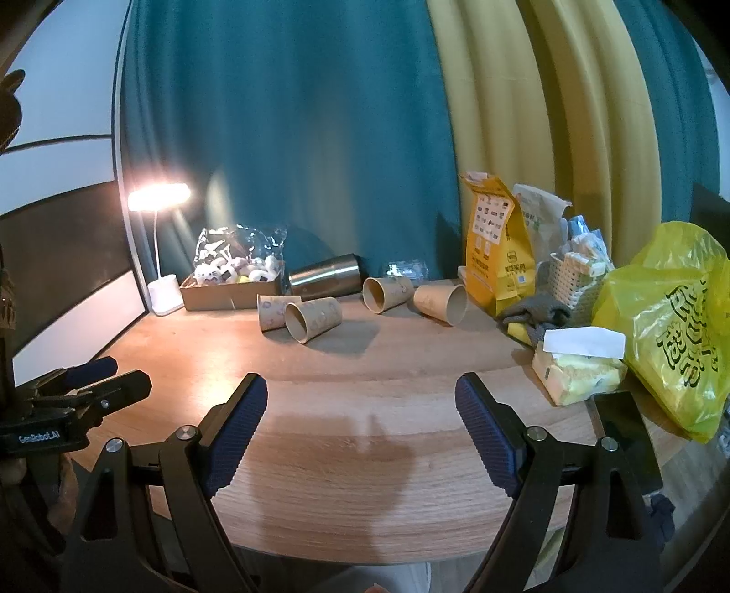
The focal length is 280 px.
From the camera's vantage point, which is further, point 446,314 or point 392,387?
point 446,314

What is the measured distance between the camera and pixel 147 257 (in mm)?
603

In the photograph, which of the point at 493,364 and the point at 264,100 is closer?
the point at 493,364

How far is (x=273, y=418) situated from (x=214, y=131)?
2.072 feet

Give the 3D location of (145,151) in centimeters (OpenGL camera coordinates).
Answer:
(-53.7, 37.0, -48.0)

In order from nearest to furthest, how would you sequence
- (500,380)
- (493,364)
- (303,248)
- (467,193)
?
(500,380) → (493,364) → (467,193) → (303,248)

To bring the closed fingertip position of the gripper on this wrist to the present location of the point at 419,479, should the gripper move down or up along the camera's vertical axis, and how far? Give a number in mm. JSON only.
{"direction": "down", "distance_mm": 139}

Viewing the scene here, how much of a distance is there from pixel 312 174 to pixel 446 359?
1.577 feet

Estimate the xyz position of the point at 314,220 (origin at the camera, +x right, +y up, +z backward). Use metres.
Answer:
(-0.109, 0.186, -0.642)

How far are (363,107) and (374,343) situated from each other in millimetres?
495

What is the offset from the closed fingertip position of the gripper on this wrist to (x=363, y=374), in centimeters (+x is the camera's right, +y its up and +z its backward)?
(0.3, -6.9, -25.8)

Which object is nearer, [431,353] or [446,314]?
[431,353]

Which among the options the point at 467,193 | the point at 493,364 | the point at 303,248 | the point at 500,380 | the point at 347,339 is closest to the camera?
the point at 500,380

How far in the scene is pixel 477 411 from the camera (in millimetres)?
91

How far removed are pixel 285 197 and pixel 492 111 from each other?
1.713 feet

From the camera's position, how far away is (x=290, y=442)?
11.18 inches

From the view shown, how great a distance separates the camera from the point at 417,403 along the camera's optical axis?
0.327m

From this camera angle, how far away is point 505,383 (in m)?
0.333

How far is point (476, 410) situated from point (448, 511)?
187 millimetres

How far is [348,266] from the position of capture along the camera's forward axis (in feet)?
1.969

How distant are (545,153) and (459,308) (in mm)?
445

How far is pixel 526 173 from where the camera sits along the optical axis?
52.8cm

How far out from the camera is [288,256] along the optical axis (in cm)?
67.5

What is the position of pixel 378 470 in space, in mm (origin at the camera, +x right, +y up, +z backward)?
(18, -172, -246)

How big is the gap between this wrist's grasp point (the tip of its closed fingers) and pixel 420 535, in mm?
180

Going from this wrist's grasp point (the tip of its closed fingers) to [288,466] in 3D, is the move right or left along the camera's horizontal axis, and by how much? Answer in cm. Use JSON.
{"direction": "left", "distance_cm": 7.7}

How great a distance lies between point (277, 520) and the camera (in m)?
0.195
